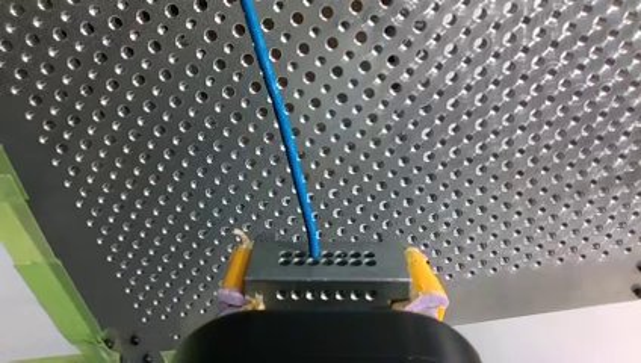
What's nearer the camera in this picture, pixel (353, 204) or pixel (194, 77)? pixel (194, 77)
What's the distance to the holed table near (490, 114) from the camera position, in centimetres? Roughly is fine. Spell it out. thirty-four centimetres
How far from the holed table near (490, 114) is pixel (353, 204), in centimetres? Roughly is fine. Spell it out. thirteen centimetres
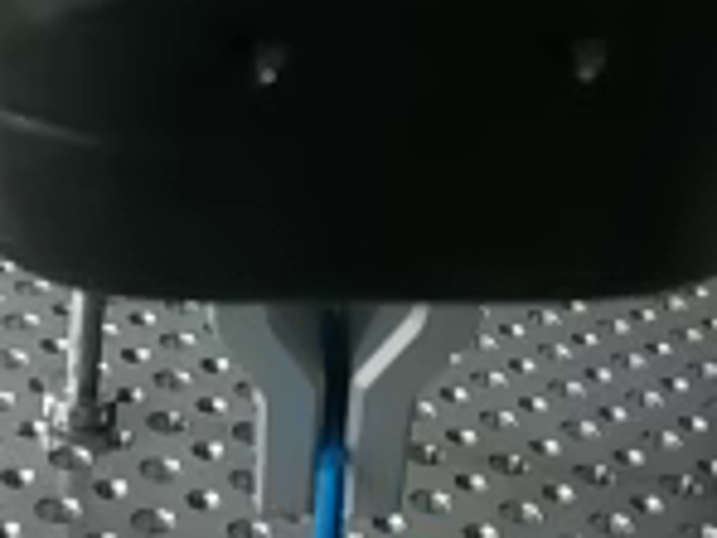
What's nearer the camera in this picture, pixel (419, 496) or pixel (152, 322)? pixel (419, 496)
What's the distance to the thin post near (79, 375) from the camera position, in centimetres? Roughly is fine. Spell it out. thirty-two centimetres
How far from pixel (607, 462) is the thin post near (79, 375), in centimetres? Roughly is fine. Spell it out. thirteen centimetres
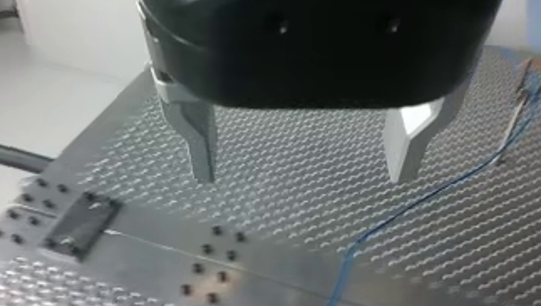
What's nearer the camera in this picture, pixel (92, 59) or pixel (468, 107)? pixel (468, 107)
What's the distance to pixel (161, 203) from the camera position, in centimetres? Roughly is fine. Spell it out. sixty-five centimetres
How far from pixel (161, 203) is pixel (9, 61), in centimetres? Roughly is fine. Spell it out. one hundred eighty-four centimetres
